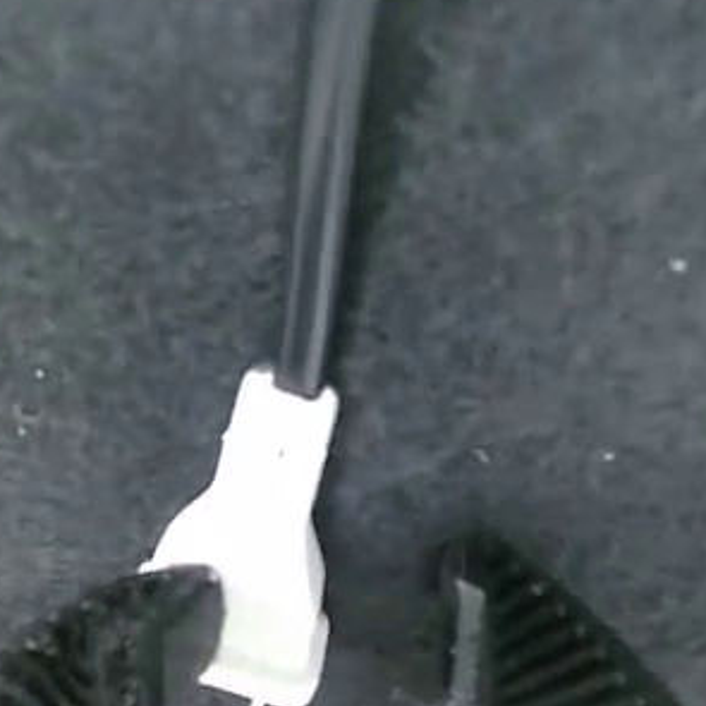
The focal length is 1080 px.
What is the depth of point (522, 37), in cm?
8.5
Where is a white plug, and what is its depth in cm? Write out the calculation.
Location: (245, 527)
Edge pixels: (154, 554), (322, 561)
Size in pixels = √((322 − 154)² + (561 − 554)²) = 168 px
Real size ≈ 2.0 cm
Distance from the camera = focal length × real size / size in pixels = 1080 × 2.0 / 168 = 12.9 cm
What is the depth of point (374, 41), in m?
0.087
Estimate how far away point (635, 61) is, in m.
0.084
